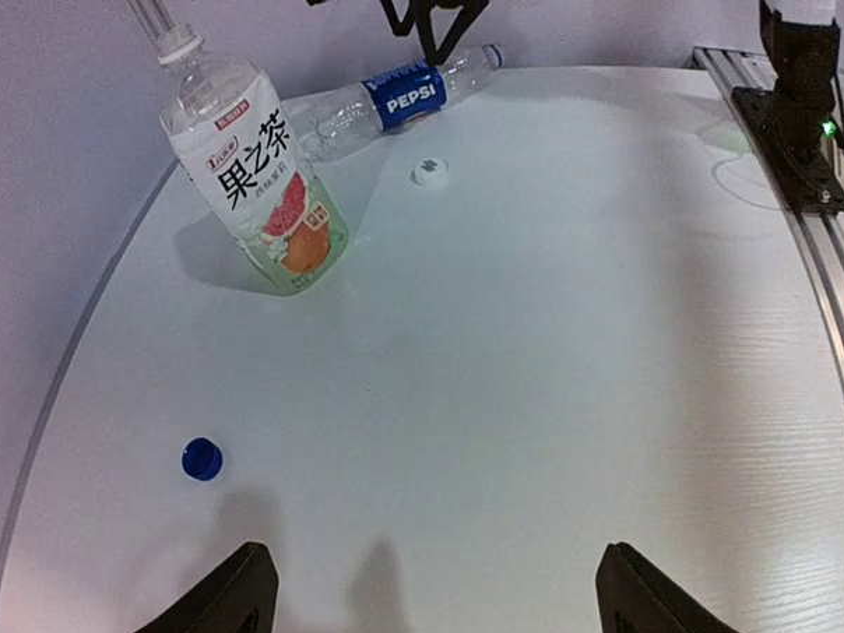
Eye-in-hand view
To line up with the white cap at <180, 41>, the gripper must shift left.
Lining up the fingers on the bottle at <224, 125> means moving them 0.130 m left and 0.093 m up.
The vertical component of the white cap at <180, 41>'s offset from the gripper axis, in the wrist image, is 0.151 m up.
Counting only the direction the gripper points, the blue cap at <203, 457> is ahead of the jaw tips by 0.178 m.
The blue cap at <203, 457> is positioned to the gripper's left.
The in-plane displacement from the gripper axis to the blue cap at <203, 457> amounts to 0.169 m left and 0.129 m down.
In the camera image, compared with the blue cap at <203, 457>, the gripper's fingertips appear lower.
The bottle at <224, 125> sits 0.254 m from the camera.
